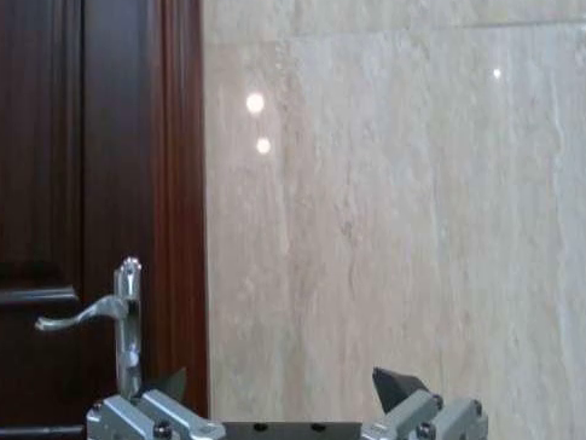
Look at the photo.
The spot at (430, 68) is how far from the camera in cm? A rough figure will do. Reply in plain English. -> The estimated depth of the spot at (430, 68) from the camera is 44 centimetres.
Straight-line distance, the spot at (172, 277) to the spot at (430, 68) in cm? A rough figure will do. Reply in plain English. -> A string stretched from the spot at (172, 277) to the spot at (430, 68) would measure 32 centimetres.
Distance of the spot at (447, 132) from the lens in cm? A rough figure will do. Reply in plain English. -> The distance between the lens and the spot at (447, 132) is 43 centimetres.
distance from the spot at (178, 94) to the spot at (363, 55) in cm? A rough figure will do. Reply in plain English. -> Measured in 3D, the distance from the spot at (178, 94) to the spot at (363, 55) is 20 centimetres.
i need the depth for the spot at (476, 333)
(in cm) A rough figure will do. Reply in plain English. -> Looking through the camera, the spot at (476, 333) is about 41 centimetres away.
